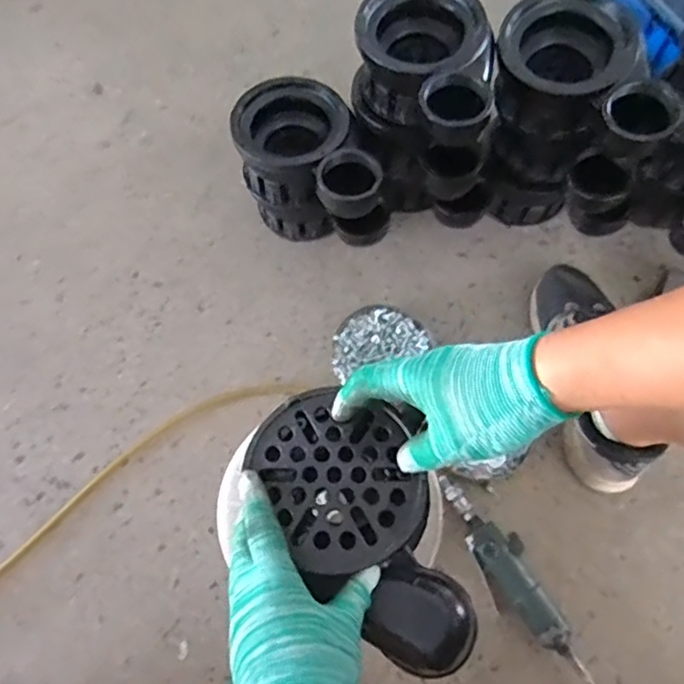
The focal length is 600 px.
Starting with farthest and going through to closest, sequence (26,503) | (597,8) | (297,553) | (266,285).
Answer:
(266,285) → (26,503) → (597,8) → (297,553)

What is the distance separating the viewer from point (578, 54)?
0.708m

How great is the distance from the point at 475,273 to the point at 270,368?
1.048 ft

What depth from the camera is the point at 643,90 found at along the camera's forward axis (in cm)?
60.4

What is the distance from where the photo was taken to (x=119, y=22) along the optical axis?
1006mm

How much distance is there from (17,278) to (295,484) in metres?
0.632

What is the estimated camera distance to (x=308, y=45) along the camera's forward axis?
0.978 meters

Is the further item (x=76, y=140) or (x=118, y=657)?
(x=76, y=140)

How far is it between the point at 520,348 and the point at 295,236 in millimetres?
548

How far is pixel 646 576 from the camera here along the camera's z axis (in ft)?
2.264

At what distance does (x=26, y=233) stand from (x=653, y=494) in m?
0.926

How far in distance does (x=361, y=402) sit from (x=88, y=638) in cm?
49.3

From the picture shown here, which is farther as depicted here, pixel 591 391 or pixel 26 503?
pixel 26 503

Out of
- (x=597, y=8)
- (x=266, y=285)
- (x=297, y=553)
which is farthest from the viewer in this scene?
(x=266, y=285)

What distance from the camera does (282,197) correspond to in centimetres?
76.0

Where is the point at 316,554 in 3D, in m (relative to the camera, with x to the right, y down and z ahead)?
(-0.018, 0.151, 0.426)

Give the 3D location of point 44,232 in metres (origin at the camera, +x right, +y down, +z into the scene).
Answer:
(-0.442, -0.162, 0.890)

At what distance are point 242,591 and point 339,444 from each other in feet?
0.404

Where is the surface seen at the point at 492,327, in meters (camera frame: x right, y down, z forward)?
(0.212, -0.021, 0.841)

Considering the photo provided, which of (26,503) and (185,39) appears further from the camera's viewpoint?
(185,39)

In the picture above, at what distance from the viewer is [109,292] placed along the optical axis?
85.7 centimetres

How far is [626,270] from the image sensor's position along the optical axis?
842 mm

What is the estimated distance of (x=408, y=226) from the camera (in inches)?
34.41
